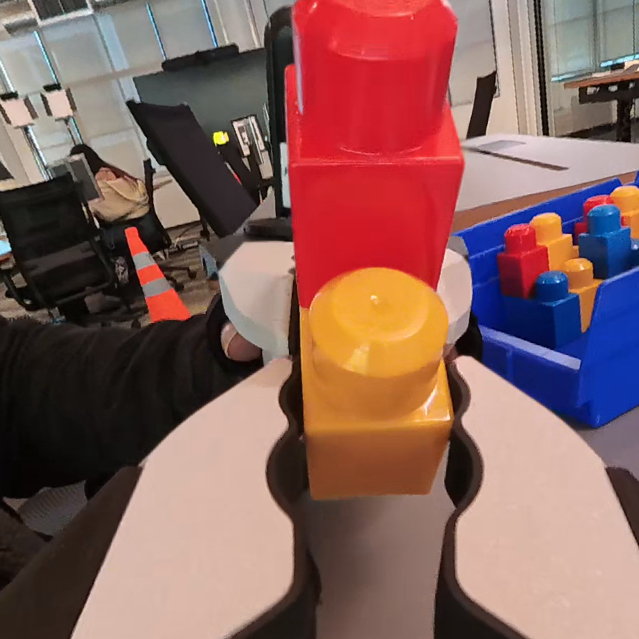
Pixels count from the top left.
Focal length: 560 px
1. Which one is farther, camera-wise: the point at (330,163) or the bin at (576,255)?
The farther one is the bin at (576,255).
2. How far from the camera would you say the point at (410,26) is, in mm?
Approximately 100 millimetres.
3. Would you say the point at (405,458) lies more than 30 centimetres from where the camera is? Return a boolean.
false
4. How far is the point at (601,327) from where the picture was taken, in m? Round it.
0.31 metres.
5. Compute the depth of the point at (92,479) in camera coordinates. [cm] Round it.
41 centimetres from the camera.
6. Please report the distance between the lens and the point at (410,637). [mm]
Estimated at 230 millimetres.
